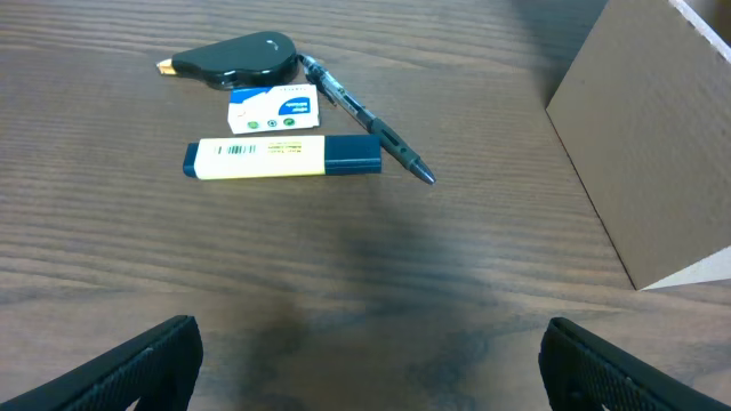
Q: Would you say the dark pen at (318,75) is left or right of the gripper?
A: Left
Q: Determine the axial distance between the fingertips and the dark pen.
A: 20.3 cm
Q: Tell me how much farther the gripper must advance to line up with the highlighter.
A: 13.6 cm
